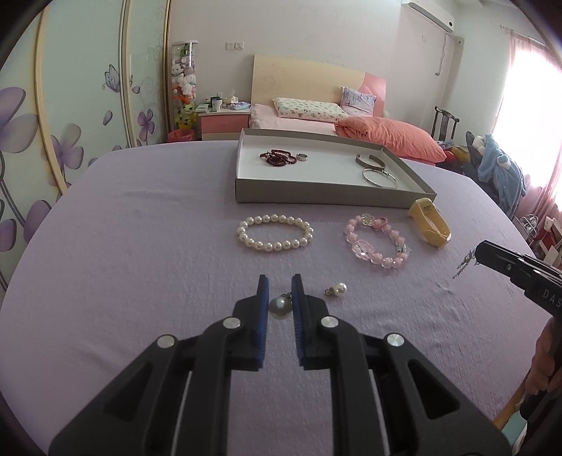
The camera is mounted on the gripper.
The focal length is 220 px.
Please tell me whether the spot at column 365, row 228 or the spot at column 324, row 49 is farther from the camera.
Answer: the spot at column 324, row 49
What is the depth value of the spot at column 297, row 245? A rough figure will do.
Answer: about 220 mm
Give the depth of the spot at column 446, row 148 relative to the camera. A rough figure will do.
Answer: about 1760 mm
